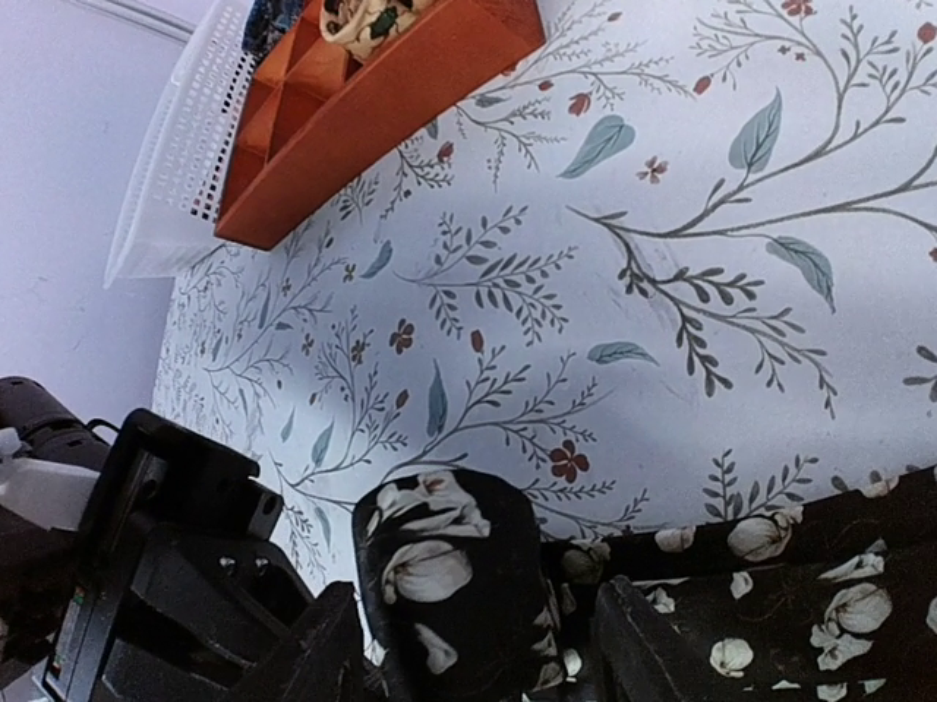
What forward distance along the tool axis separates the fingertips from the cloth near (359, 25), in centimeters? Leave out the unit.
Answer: 17.1
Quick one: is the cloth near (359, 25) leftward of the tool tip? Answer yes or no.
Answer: yes
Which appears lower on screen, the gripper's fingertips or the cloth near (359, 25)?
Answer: the gripper's fingertips
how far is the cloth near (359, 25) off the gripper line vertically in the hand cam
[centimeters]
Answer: up by 13.8
